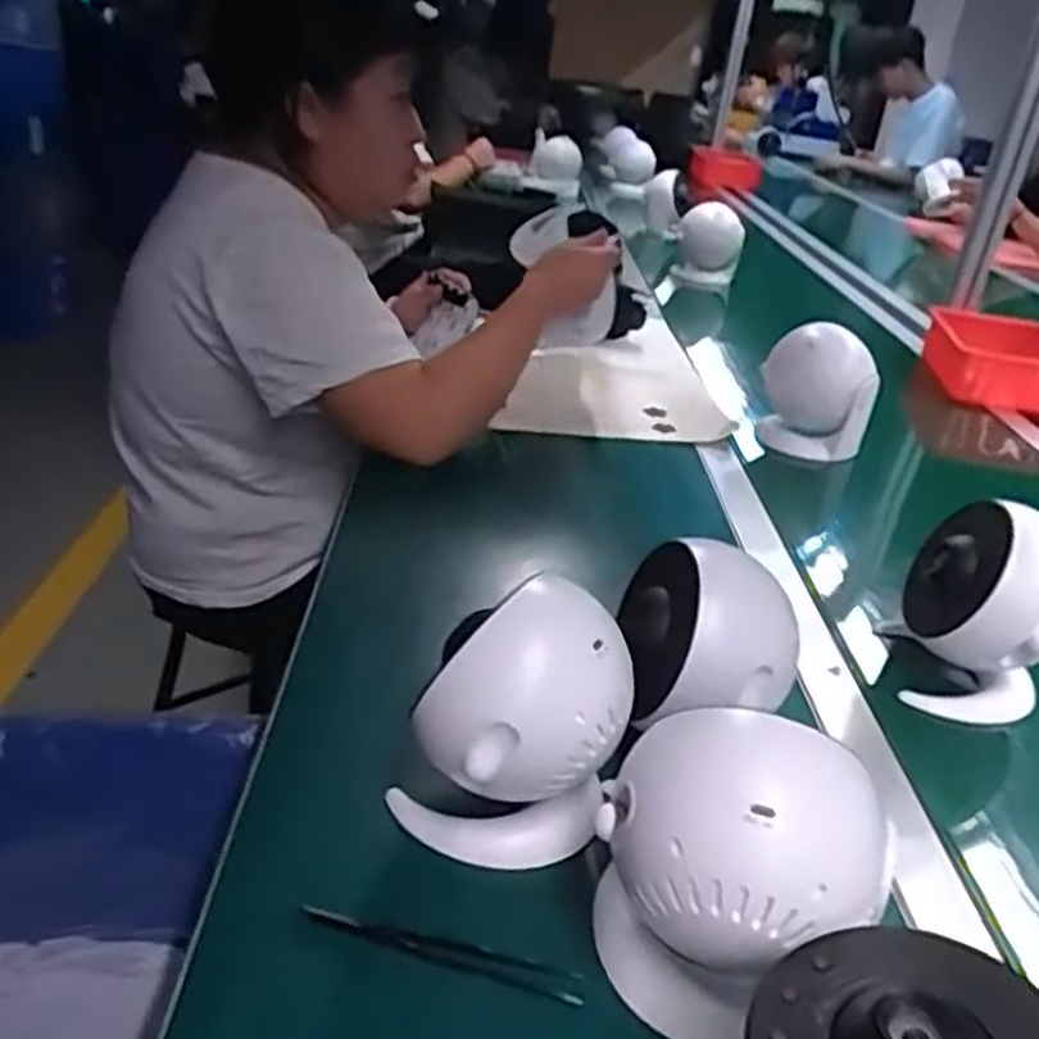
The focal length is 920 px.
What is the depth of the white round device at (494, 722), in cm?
45.5
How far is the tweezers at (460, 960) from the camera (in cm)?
42.0
